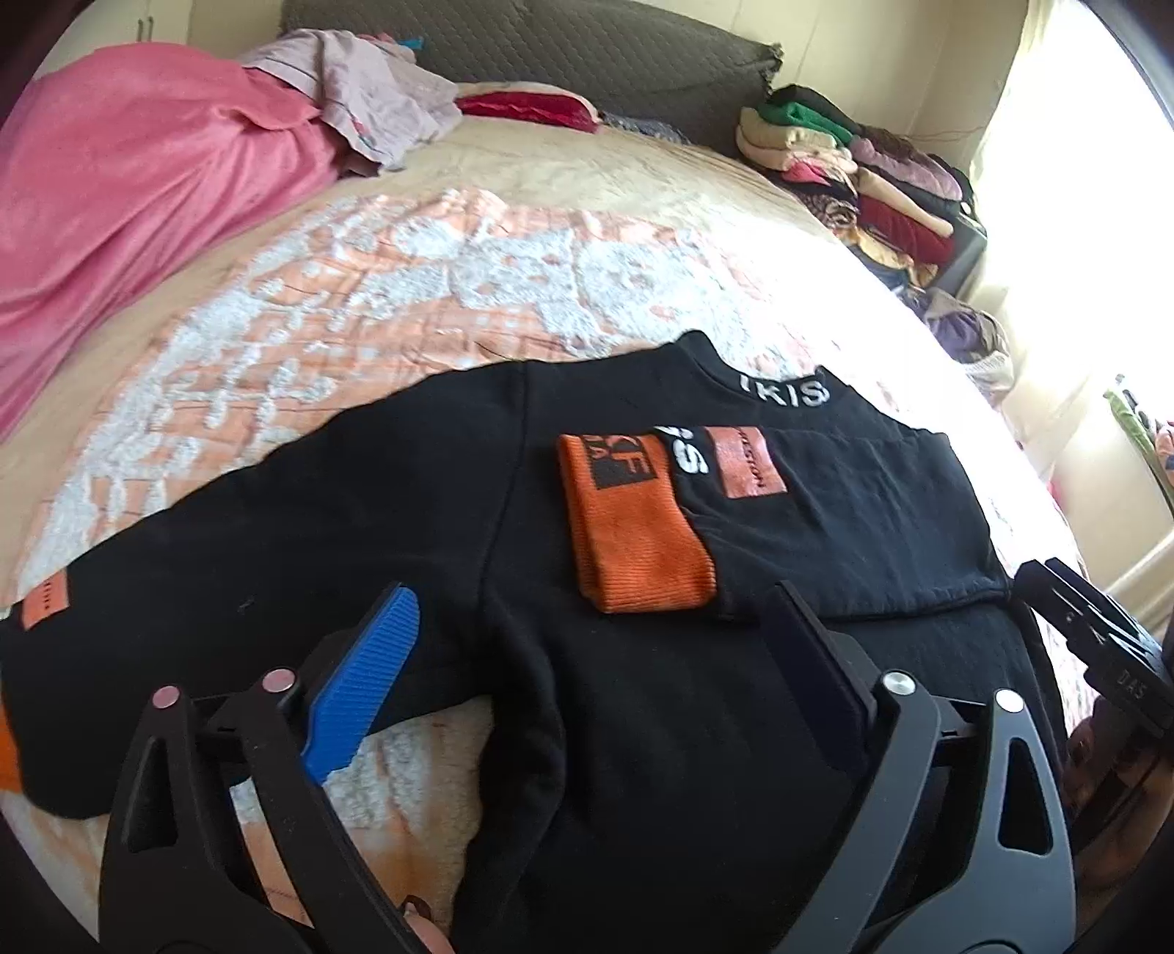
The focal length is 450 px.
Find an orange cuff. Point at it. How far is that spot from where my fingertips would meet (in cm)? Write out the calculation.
Where the fingertips would meet: pixel (585, 586), depth: about 13.1 cm
Orange cuff: pixel (642, 558), depth: about 18.0 cm
Ahead = object depth - fingertip depth = 18.0 - 13.1 = 4.9 cm
Right of the fingertips: about 2.3 cm
Down from the fingertips: about 0.2 cm
Straight-line distance = sqrt(ahead^2 + right^2 + down^2) = sqrt(4.9^2 + 2.3^2 + 0.2^2) = 5.4 cm
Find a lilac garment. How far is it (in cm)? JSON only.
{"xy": [923, 180], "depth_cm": 113.1}
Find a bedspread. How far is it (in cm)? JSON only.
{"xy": [605, 243], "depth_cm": 43.6}
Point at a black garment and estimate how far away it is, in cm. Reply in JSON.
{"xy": [654, 766], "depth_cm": 12.6}
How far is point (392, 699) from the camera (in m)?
0.12
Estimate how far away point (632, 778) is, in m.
0.12
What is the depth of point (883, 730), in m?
0.06
